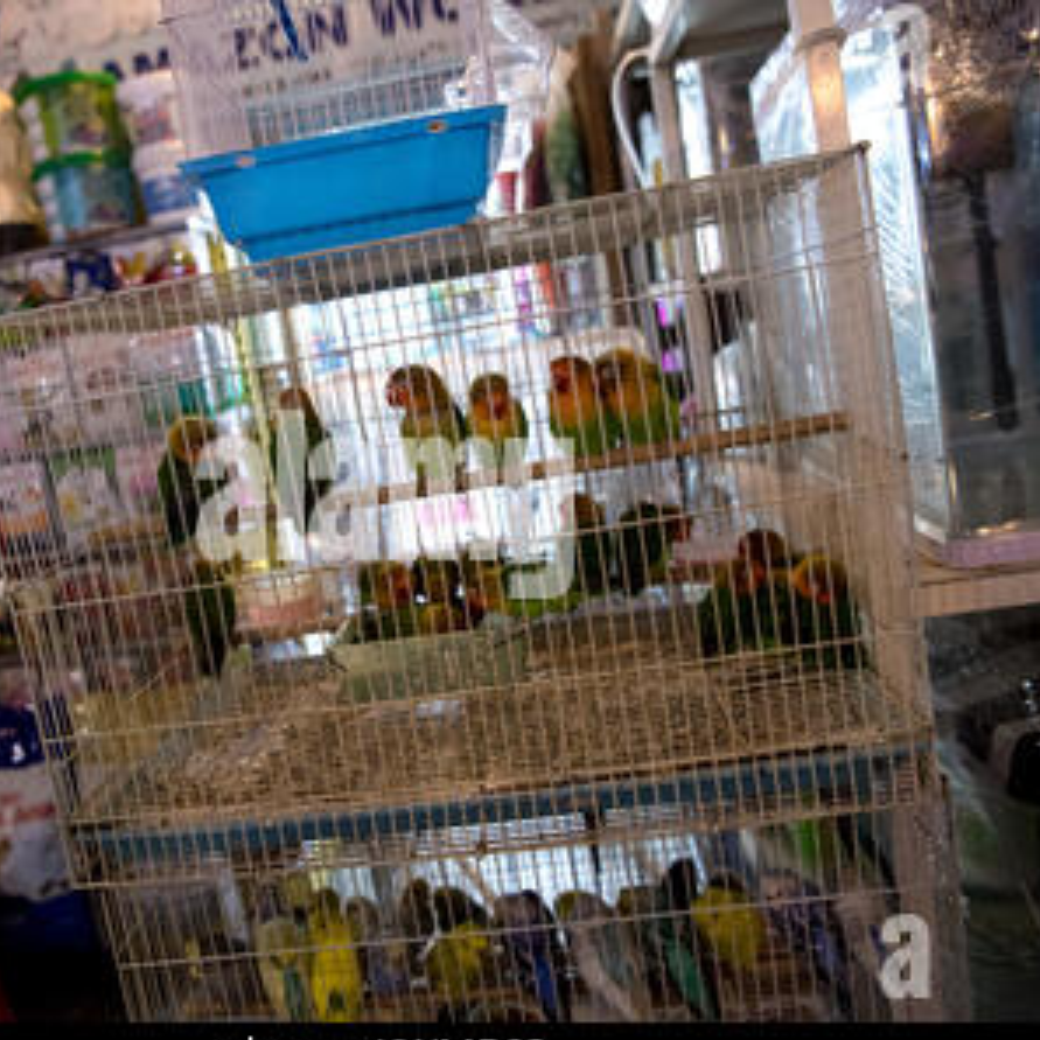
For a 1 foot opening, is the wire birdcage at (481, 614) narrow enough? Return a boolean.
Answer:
False
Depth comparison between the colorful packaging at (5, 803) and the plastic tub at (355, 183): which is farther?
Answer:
The colorful packaging
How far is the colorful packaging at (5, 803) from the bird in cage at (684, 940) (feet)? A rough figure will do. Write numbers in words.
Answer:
Four feet
